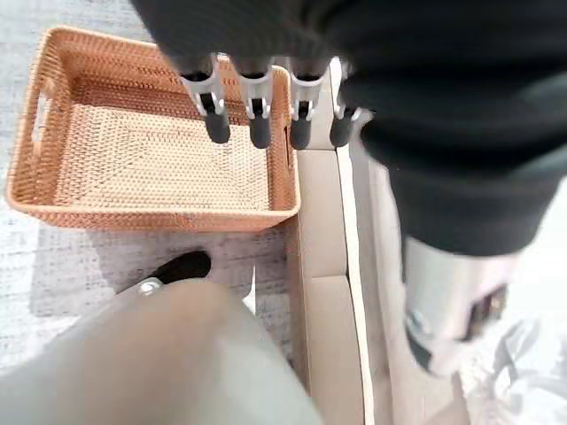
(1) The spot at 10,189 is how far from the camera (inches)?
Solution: 14.0 in
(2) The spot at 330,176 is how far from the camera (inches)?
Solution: 19.3 in
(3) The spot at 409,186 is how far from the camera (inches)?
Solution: 2.7 in
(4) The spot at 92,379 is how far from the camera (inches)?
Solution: 5.3 in
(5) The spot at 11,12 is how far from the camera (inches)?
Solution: 24.8 in
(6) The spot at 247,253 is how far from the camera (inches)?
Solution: 26.3 in
